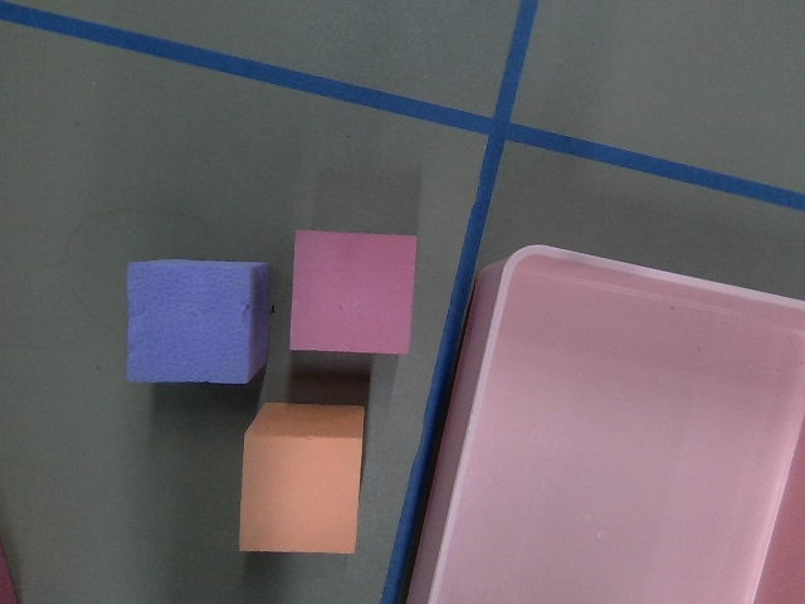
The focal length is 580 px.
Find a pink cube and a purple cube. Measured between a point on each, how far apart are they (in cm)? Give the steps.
Pink cube: at (354, 277), depth ~ 28.7 cm
Purple cube: at (196, 311), depth ~ 28.3 cm
Gap across the image ~ 7.8 cm
Depth gap = 28.7 - 28.3 = 0.4 cm
Straight-line distance = sqrt(gap across the image**2 + depth gap**2) = sqrt(7.8**2 + 0.4**2) = 7.8 cm
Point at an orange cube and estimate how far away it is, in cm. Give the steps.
Position in the image: (303, 449)
Edge pixels: (298, 552), (305, 405)
Size in the image = sqrt((305 - 298)**2 + (552 - 405)**2) = 147 px
True size ~ 7.9 cm
Depth = focal length * true size / size in the image = 580 * 7.9 / 147 = 31.2 cm
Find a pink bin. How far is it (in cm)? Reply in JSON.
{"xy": [621, 466], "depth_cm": 36.4}
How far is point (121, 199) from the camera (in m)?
0.333
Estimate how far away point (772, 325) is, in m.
0.362
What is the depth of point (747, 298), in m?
0.253
